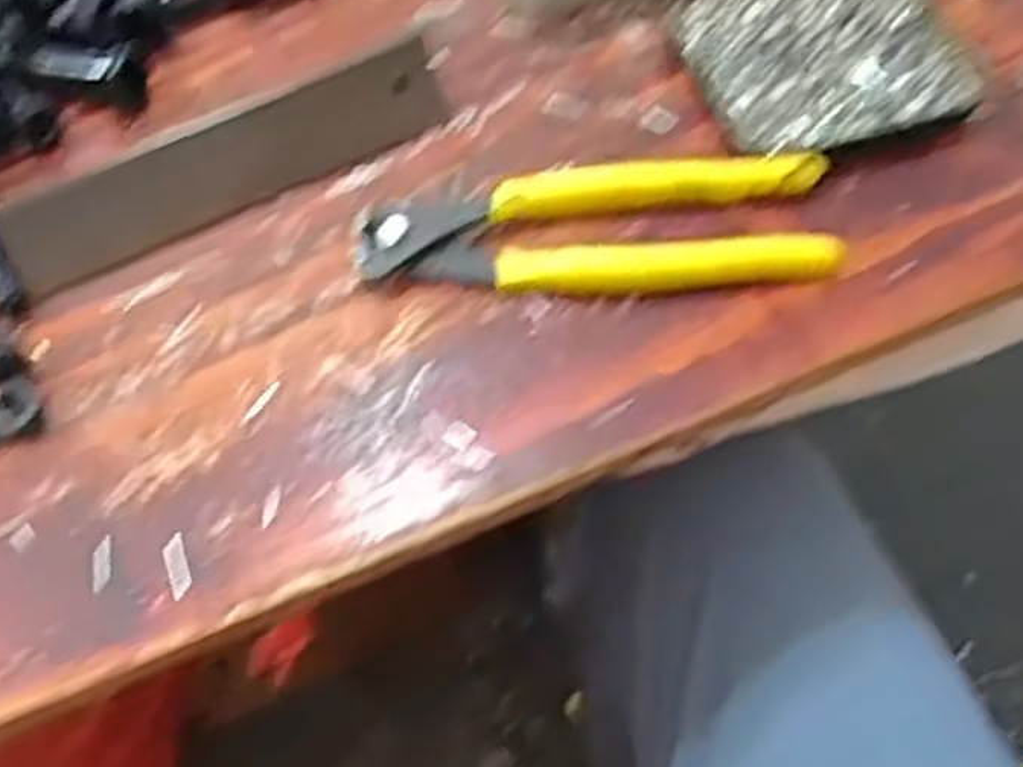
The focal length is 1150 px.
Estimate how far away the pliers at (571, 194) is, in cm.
41.3
